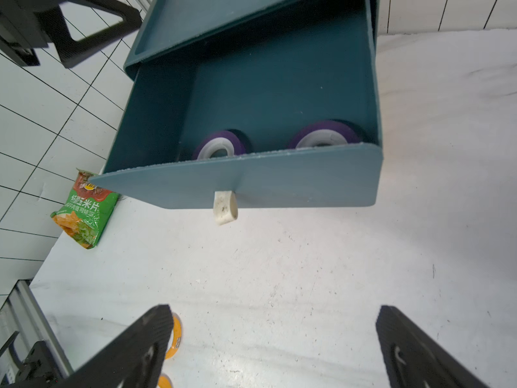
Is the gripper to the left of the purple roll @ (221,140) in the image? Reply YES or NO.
NO
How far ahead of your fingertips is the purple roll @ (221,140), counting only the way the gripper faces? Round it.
~0.11 metres
